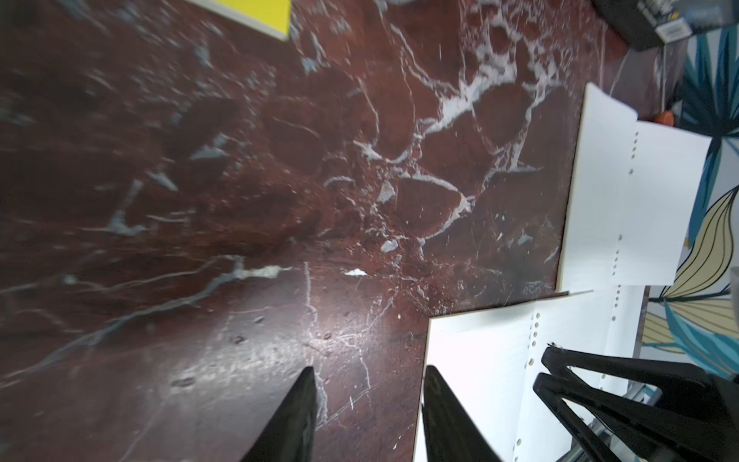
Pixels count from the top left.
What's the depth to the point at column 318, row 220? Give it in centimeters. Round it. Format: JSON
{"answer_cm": 14}
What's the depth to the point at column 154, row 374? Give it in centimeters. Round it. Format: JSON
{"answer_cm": 11}
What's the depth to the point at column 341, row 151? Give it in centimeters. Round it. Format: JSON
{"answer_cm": 14}
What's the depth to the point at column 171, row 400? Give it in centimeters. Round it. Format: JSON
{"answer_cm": 11}
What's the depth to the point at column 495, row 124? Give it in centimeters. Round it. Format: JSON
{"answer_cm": 21}
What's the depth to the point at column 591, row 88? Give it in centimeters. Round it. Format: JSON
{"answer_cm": 28}
